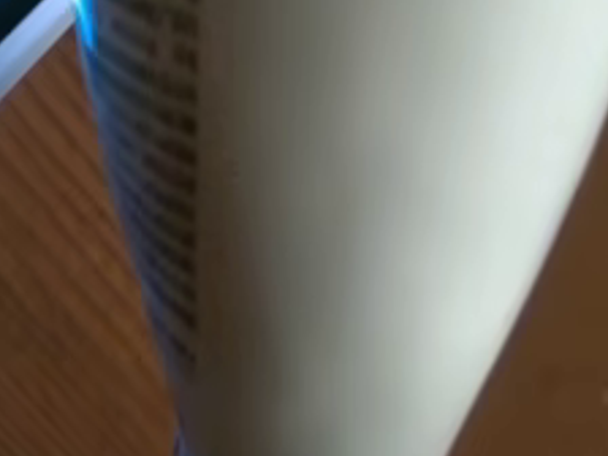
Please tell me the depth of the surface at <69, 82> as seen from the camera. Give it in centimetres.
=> 23.9 cm.
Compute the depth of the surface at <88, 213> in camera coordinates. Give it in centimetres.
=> 24.0 cm.
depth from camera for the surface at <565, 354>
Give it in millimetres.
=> 307 mm.
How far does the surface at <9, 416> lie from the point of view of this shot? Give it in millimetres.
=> 207 mm.
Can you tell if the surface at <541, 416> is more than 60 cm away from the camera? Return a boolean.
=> False
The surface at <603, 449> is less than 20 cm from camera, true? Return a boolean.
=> False
